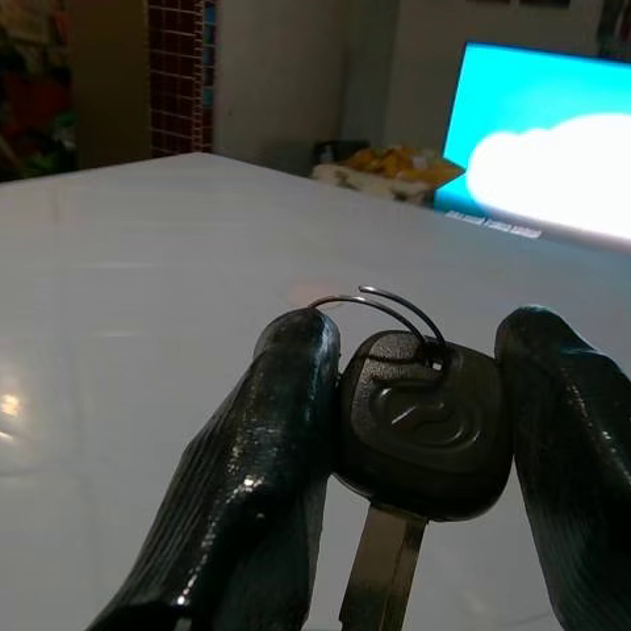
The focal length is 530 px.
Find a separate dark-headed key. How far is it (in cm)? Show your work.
Location: (425, 450)
Opposite edges: (343, 481), (505, 481)
Span in the image = 505 - 343 = 162 px
Physical span: about 2.5 cm
Depth = focal length * physical span / span in the image = 530 * 2.5 / 162 = 8.2 cm
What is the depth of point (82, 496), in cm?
20.1
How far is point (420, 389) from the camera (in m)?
0.090
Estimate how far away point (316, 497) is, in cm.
7.2
